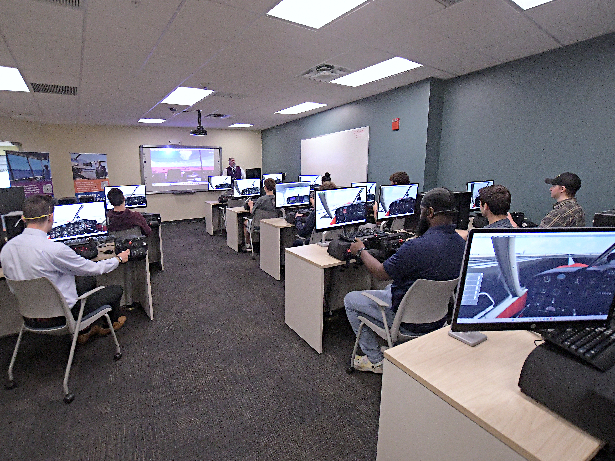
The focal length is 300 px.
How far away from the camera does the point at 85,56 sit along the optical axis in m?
3.25

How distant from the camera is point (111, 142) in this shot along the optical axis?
801 cm

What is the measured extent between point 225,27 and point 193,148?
6832 mm

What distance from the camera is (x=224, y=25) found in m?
2.70

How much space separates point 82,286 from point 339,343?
7.33 ft

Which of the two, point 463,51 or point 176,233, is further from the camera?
point 176,233

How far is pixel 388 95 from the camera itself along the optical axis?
5.29 m

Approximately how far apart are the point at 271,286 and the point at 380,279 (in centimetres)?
220

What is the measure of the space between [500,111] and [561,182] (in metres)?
1.75

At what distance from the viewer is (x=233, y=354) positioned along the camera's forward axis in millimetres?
2481

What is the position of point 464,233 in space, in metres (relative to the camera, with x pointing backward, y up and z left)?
(-3.16, -0.03, -1.64)

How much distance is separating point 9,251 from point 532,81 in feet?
18.1

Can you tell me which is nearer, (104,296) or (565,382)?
(565,382)

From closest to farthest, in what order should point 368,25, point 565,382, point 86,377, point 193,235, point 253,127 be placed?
point 565,382, point 86,377, point 368,25, point 193,235, point 253,127

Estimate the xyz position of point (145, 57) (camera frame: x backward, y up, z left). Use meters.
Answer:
(-3.37, 1.96, 1.84)

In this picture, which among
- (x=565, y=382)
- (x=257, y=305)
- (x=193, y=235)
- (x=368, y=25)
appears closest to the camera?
(x=565, y=382)

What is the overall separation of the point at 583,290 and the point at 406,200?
8.02 ft

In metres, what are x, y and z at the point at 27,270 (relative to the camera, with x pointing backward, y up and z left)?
(-1.89, -0.25, 1.79)

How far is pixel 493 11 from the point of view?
267 centimetres

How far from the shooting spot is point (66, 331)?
200 cm

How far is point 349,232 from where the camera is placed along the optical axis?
9.65ft

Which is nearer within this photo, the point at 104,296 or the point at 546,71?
the point at 104,296

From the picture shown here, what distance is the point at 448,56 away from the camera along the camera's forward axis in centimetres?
372
